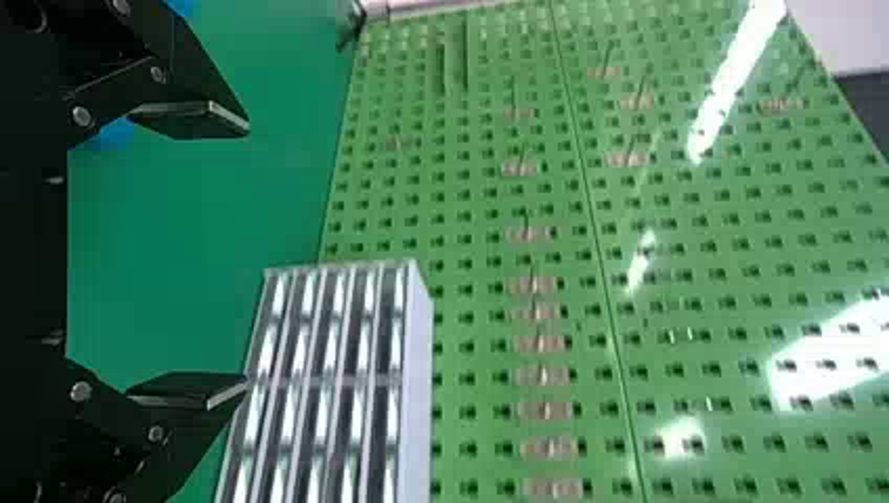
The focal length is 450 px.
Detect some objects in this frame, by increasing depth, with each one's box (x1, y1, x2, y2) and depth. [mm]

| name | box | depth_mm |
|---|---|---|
| silver metal slotted block | [216, 260, 434, 503] | 531 |
| green perforated board | [323, 0, 889, 503] | 748 |

